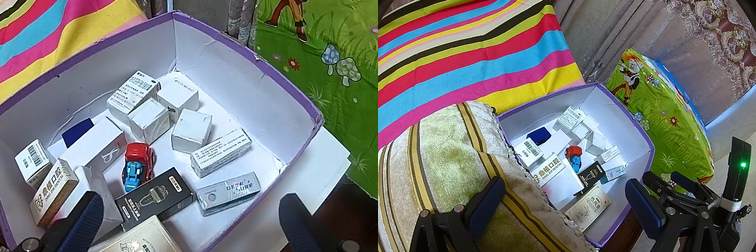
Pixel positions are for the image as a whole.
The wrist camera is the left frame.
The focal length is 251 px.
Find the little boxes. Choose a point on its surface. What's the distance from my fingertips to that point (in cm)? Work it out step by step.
Where the fingertips would meet: pixel (193, 194), depth: about 12.9 cm
Little boxes: pixel (147, 120), depth: about 29.6 cm
Forward = object depth - fingertip depth = 29.6 - 12.9 = 16.7 cm
Right of the fingertips: about -5.3 cm
Down from the fingertips: about -4.3 cm
Total distance = sqrt(forward^2 + right^2 + down^2) = sqrt(16.7^2 + (-5.3)^2 + (-4.3)^2) = 18.0 cm
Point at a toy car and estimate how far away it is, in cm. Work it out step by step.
Pixel: (138, 166)
Edge pixels: (124, 165), (153, 170)
Size in the image = sqrt((153 - 124)^2 + (170 - 165)^2) = 29 px
Real size: about 3.5 cm
Distance = focal length * real size / size in the image = 251 * 3.5 / 29 = 30.3 cm
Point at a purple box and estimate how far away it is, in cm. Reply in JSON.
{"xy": [239, 49], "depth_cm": 27.6}
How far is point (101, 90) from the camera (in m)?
0.323
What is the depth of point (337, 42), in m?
0.394
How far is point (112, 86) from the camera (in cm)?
33.2
